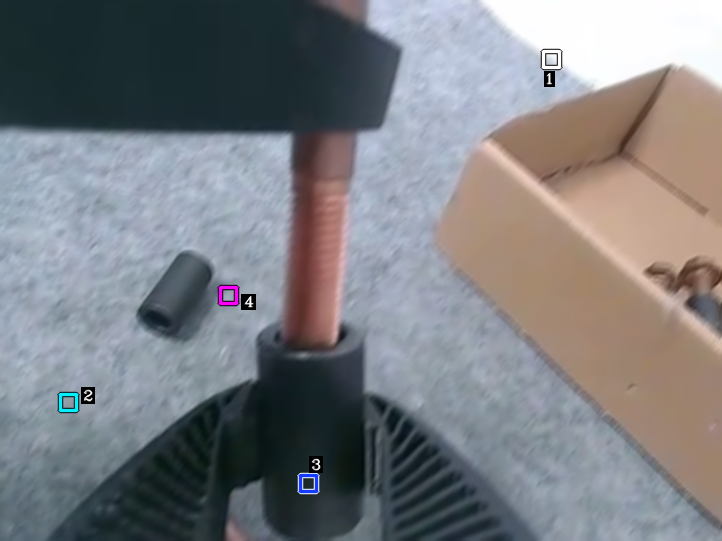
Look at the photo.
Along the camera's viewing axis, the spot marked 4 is 29.2 cm out.
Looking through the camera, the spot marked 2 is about 24.3 cm away.
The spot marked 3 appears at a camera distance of 12.1 cm.
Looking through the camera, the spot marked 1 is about 50.7 cm away.
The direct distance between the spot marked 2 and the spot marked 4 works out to 7.9 cm.
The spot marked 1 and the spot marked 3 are 46.0 cm apart.
